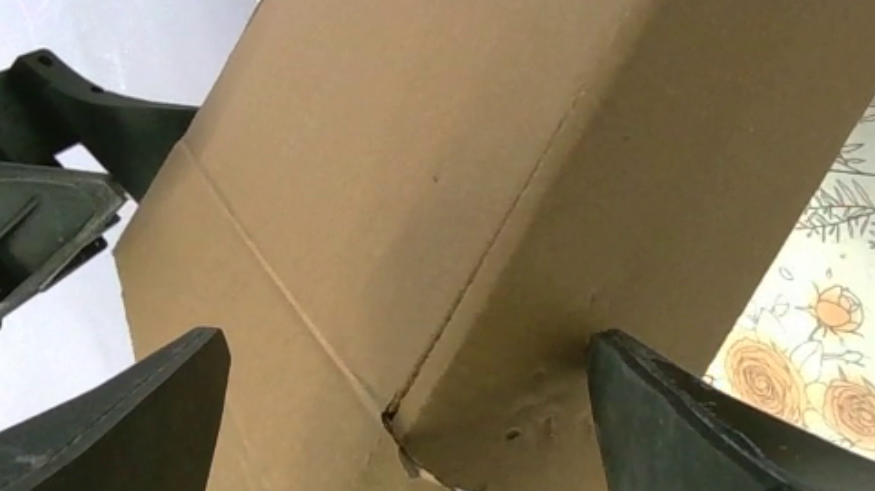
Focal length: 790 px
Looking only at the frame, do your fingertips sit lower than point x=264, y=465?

no

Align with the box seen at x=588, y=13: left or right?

right

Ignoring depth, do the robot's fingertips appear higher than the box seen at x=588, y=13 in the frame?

no

